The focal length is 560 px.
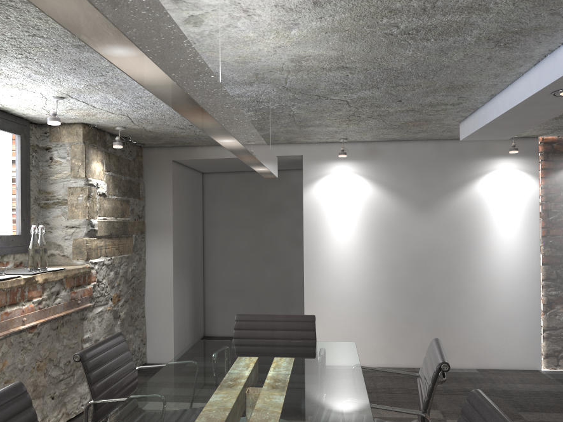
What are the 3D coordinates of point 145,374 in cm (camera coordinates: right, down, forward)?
(-125, 150, 510)

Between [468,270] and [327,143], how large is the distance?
69.7 inches

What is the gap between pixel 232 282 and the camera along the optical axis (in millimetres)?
6856

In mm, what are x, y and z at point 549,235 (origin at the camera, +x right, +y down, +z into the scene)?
(2362, 214, 5035)

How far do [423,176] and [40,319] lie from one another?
3.56 m

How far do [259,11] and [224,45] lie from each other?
16.6 inches

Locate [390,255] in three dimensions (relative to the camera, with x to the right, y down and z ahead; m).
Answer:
(1.03, 0.42, 5.36)

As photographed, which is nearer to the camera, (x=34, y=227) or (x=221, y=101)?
(x=221, y=101)

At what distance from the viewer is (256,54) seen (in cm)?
260

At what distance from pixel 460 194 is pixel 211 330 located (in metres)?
3.38

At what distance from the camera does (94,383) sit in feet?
7.60

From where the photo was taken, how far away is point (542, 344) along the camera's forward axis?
521 cm

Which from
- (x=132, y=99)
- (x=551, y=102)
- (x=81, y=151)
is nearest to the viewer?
(x=551, y=102)

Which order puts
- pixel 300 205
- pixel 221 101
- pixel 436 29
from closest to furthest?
pixel 221 101, pixel 436 29, pixel 300 205

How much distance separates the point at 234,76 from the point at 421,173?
113 inches

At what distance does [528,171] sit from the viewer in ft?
17.3

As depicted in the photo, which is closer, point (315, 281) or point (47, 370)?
point (47, 370)

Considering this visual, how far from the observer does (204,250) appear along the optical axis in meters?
6.89

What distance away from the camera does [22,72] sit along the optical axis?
2.83m

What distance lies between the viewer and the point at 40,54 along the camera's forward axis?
2.55 metres

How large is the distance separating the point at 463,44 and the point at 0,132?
118 inches

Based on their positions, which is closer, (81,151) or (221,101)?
(221,101)

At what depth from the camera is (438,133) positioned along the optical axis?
16.4ft
